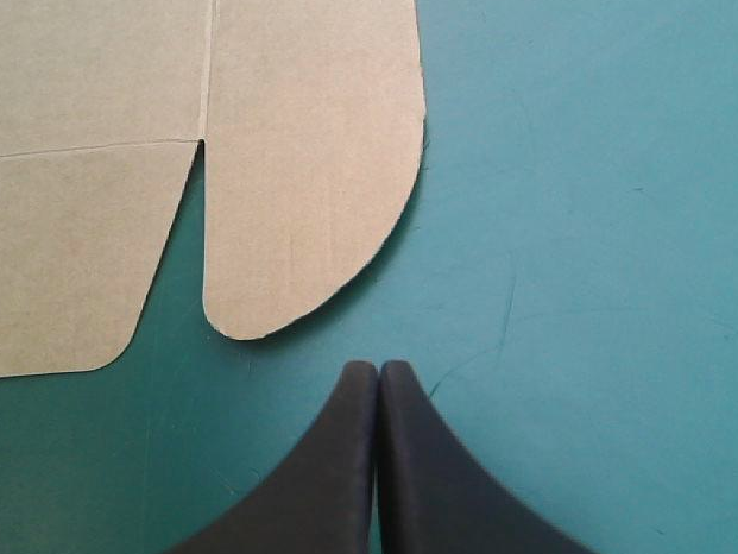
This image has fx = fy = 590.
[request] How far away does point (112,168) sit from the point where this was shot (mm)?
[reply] 239 millimeters
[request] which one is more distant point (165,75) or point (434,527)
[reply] point (165,75)
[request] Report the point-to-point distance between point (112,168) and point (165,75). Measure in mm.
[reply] 46 millimeters
